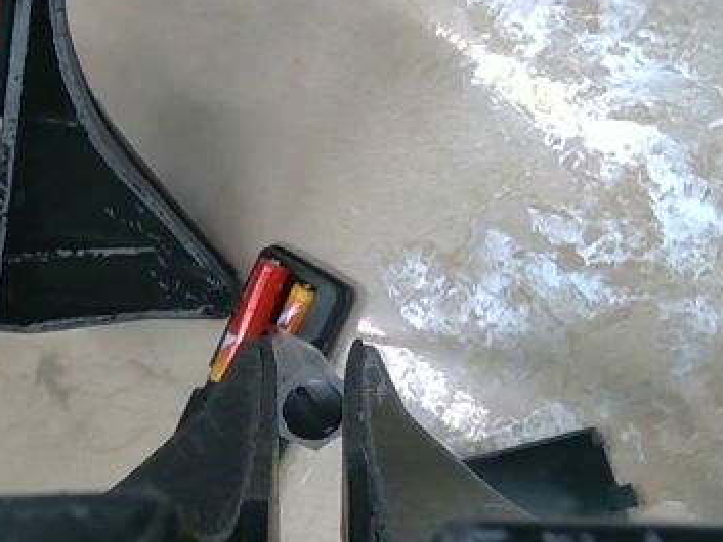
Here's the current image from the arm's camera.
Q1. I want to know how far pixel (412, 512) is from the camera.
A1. 75 millimeters

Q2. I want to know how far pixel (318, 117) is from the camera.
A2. 270 millimeters

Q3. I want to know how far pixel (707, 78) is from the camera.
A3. 216 millimeters

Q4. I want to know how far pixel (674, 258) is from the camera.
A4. 215 millimeters

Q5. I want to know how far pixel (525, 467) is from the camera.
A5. 223 millimeters

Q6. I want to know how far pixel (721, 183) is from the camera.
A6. 212 millimeters

